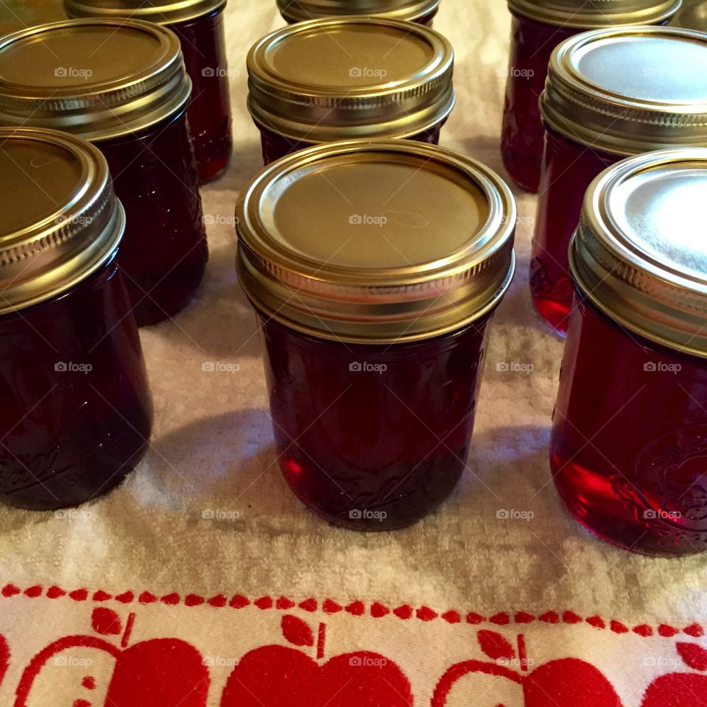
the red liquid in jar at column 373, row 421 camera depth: 32 cm
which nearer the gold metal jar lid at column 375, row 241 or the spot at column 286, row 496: the gold metal jar lid at column 375, row 241
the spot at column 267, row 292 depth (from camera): 31 cm
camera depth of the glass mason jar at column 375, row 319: 30 cm
